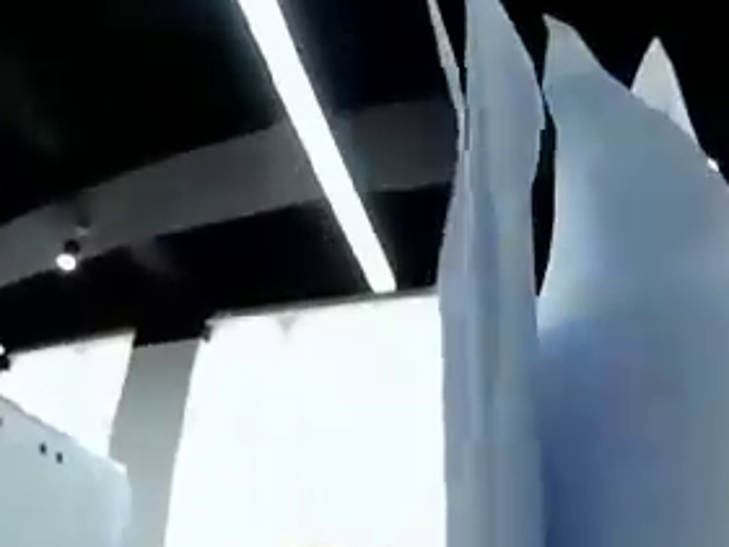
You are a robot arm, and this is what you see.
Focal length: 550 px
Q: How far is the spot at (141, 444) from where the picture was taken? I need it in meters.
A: About 3.23 m.
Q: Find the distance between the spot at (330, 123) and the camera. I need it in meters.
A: About 2.06 m.
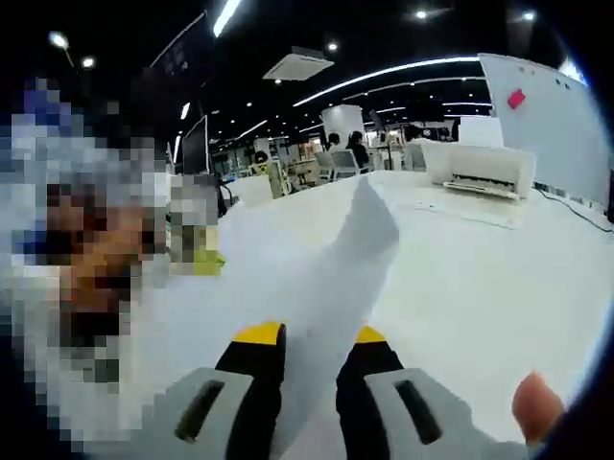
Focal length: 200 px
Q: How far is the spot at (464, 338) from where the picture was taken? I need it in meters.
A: About 0.11 m.
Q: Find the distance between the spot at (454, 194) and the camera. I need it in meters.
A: About 0.46 m.
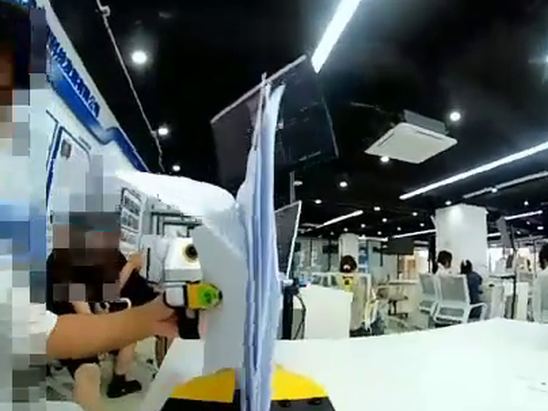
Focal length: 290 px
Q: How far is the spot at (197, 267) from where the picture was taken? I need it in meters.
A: About 0.35 m.
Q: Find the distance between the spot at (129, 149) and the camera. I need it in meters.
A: About 3.51 m.
